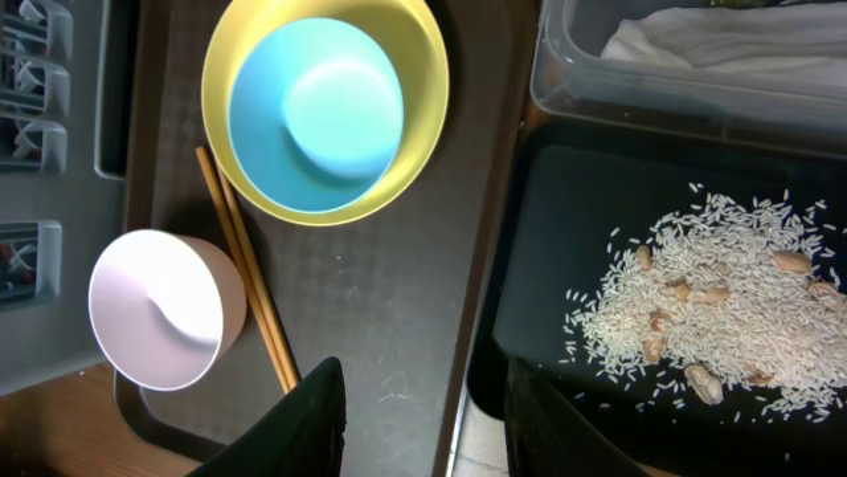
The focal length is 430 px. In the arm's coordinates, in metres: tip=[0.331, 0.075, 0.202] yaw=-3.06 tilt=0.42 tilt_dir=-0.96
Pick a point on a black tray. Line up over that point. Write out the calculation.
Black tray: pixel (601, 178)
Spot straight below the gripper: (487, 268)
Offset right in the picture: about 0.072 m
Offset up in the picture: about 0.061 m
Picture right, in the arm's axes = (cos(yaw), sin(yaw)) = (cos(-3.06), sin(-3.06)) = (-0.997, -0.082)
Picture up, in the arm's axes = (-sin(yaw), cos(yaw)) = (0.082, -0.997)
Move = offset right * picture right + offset up * picture up = 0.072 * (-0.997, -0.082) + 0.061 * (0.082, -0.997) = (-0.067, -0.067) m
Goal = tip + move = (0.331, 0.075) + (-0.067, -0.067) = (0.264, 0.008) m
Distance to move = sqrt((-0.067)^2 + (-0.067)^2) = 0.095 m
Lined up before moving (within 0.02 m)? 0.095 >= 0.02, so no
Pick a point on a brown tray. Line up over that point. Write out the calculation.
Brown tray: pixel (368, 284)
Spot straight below the gripper: (487, 268)
Offset right in the picture: about -0.088 m
Offset up in the picture: about -0.016 m
Picture right, in the arm's axes = (cos(yaw), sin(yaw)) = (cos(-3.06), sin(-3.06)) = (-0.997, -0.082)
Picture up, in the arm's axes = (-sin(yaw), cos(yaw)) = (0.082, -0.997)
Move = offset right * picture right + offset up * picture up = -0.088 * (-0.997, -0.082) + (-0.016) * (0.082, -0.997) = (0.086, 0.023) m
Goal = tip + move = (0.331, 0.075) + (0.086, 0.023) = (0.417, 0.098) m
Distance to move = sqrt(0.086^2 + 0.023^2) = 0.089 m
Lined up before moving (within 0.02 m)? 0.089 >= 0.02, so no
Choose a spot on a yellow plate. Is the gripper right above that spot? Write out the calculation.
Yellow plate: pixel (399, 21)
Spot straight below the gripper: (487, 268)
Offset right in the picture: about -0.062 m
Offset up in the picture: about 0.169 m
Picture right, in the arm's axes = (cos(yaw), sin(yaw)) = (cos(-3.06), sin(-3.06)) = (-0.997, -0.082)
Picture up, in the arm's axes = (-sin(yaw), cos(yaw)) = (0.082, -0.997)
Move = offset right * picture right + offset up * picture up = -0.062 * (-0.997, -0.082) + 0.169 * (0.082, -0.997) = (0.076, -0.163) m
Goal = tip + move = (0.331, 0.075) + (0.076, -0.163) = (0.407, -0.088) m
Distance to move = sqrt(0.076^2 + (-0.163)^2) = 0.180 m
Lined up (within 0.02 m)? 0.180 >= 0.02, so no
